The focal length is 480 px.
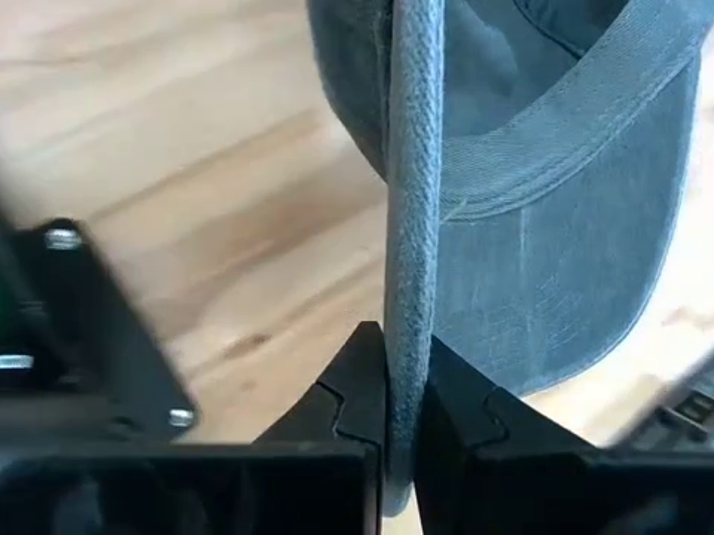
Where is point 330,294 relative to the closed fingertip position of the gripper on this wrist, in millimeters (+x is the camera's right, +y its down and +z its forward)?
(-25, -2, 205)

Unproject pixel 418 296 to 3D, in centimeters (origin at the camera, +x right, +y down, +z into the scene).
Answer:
(1.0, 0.5, 7.7)

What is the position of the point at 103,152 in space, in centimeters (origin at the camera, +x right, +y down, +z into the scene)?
(-12.6, -5.7, 23.6)

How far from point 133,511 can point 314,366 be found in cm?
28.9

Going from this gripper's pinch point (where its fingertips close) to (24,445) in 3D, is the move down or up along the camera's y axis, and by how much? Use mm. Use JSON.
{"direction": "down", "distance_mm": 22}

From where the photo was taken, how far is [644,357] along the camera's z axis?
0.503 meters

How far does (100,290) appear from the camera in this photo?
0.764 ft

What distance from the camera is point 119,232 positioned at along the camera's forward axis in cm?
24.7

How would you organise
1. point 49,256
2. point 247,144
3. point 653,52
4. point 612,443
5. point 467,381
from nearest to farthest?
point 467,381, point 653,52, point 49,256, point 247,144, point 612,443

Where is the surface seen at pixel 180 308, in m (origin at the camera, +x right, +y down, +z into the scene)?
(-0.100, 0.023, 0.270)

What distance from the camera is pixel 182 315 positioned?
0.891ft

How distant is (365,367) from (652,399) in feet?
1.855

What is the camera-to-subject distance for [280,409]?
0.314 m

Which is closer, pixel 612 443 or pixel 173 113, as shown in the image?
pixel 173 113

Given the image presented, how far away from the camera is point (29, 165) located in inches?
8.76

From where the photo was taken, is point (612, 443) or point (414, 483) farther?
point (612, 443)

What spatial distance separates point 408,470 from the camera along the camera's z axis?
81mm

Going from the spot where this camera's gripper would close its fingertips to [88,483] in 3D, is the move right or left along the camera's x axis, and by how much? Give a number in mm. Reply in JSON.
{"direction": "left", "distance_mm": 27}

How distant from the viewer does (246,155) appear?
270mm

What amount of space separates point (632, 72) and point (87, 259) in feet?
0.782

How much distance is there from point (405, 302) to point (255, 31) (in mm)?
233

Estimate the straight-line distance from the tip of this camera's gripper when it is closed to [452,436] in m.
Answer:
0.047

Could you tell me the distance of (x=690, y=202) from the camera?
479 millimetres

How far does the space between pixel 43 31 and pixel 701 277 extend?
60.6cm

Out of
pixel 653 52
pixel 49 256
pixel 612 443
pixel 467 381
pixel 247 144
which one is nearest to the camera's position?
pixel 467 381

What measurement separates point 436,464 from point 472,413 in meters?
0.011

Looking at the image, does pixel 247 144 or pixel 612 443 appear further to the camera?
pixel 612 443
